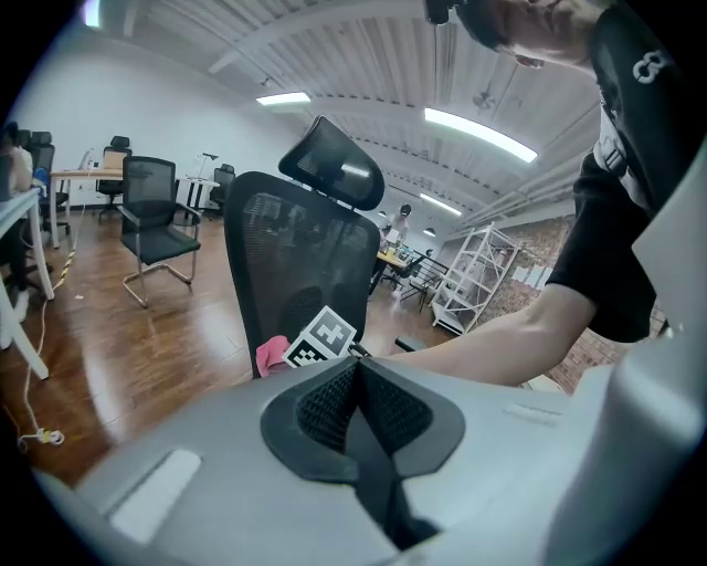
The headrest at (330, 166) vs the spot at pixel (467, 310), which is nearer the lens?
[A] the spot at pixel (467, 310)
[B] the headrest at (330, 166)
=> B
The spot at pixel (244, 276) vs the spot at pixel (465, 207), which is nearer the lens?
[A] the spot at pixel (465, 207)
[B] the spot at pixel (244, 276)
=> B
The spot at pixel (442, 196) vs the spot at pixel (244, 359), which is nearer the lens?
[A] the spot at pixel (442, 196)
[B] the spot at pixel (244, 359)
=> B
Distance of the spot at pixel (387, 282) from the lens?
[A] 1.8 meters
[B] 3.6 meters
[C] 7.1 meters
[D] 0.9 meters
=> B
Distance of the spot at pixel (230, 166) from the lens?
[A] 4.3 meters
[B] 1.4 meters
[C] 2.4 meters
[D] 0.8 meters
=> C
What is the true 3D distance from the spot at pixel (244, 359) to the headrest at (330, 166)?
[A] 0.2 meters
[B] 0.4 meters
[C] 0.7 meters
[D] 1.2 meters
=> D
